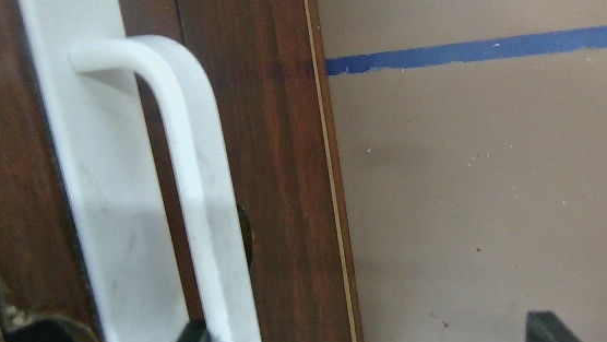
[INFO] fingertips to the drawer at (231, 42) along approach axis: 0.05m
[INFO] finger alignment to the drawer at (231, 42): 0.05m to the left and 0.09m up
[INFO] planar TCP move to the long white handle at (192, 195): 0.05m to the left and 0.05m up
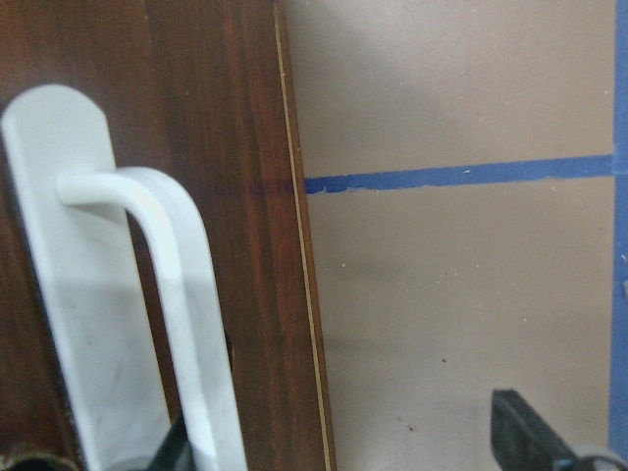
[INFO] finger alignment to the rounded white bar handle at (167, 295): 0.05m to the left and 0.05m up
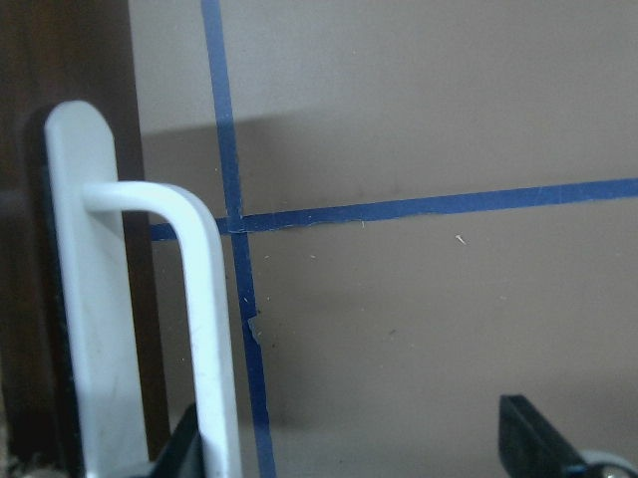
[INFO] finger alignment to the white bar handle at (210, 329): 0.04m to the left and 0.04m up
